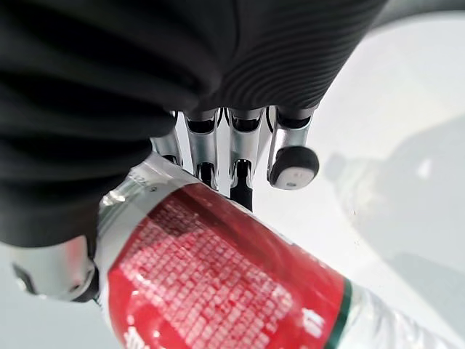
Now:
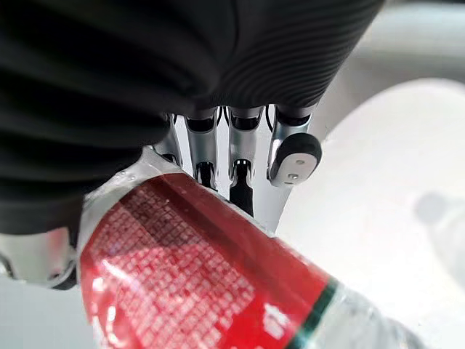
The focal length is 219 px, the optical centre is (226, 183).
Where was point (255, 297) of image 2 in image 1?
moved
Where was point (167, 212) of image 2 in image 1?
moved
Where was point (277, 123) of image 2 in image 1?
on the gripper
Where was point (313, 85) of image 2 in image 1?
on the gripper
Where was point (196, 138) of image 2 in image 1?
moved
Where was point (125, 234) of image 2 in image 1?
moved
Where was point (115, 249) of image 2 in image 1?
moved
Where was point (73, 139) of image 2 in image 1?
on the gripper
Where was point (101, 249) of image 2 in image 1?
moved
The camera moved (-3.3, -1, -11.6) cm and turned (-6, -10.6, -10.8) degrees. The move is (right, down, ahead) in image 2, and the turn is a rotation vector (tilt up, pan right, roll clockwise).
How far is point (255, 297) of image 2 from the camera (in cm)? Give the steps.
In image 1: it moved, so can't triangulate
Depth by eye ~ 5.8 cm
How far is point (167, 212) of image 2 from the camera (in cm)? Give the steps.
In image 1: it moved, so can't triangulate
Depth by eye ~ 7.9 cm
